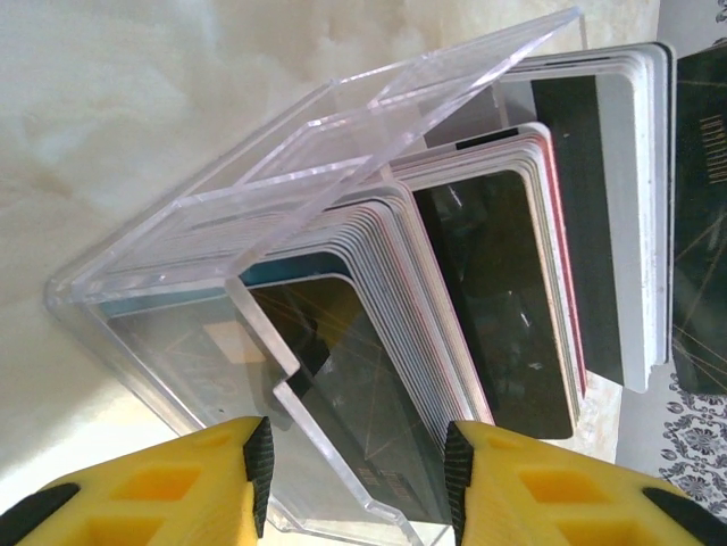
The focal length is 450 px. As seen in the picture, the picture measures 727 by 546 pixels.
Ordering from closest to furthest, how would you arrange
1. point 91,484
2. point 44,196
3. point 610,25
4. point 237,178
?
1. point 91,484
2. point 44,196
3. point 237,178
4. point 610,25

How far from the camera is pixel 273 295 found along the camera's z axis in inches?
2.88

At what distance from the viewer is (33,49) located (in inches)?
3.19

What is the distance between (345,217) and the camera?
6.8 centimetres

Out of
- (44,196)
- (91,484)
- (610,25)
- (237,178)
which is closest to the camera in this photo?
(91,484)

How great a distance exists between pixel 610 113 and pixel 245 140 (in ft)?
0.273

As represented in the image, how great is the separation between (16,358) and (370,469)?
0.076m

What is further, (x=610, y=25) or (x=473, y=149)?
(x=610, y=25)

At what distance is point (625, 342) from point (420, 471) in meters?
0.063

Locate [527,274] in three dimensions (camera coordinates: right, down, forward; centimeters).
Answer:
(3.4, 0.0, 8.9)

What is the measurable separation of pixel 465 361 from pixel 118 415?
3.12 inches

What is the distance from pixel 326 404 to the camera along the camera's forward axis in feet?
0.290

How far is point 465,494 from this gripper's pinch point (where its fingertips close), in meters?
0.024

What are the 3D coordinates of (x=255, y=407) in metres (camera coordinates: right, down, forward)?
(-0.021, 0.027, 0.092)

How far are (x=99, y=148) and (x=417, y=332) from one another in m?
0.074

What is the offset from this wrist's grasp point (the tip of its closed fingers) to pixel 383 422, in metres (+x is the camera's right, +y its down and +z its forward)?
(0.005, -0.005, -0.005)

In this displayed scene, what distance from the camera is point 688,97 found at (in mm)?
95

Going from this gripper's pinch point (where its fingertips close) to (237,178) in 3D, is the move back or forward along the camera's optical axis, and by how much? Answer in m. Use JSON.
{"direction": "forward", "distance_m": 0.020}

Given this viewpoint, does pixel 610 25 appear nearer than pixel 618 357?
No

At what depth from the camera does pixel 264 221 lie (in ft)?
0.249

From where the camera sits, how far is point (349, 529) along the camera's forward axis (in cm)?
12.4

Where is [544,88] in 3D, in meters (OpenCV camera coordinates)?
(0.037, -0.037, 0.088)

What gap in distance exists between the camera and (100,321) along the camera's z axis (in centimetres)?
9.2

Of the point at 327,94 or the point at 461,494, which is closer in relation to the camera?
the point at 461,494

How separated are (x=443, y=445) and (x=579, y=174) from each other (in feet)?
0.214

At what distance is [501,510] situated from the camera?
0.201 ft

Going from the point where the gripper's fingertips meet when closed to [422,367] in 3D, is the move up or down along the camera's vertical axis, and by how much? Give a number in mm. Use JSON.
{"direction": "up", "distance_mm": 17}
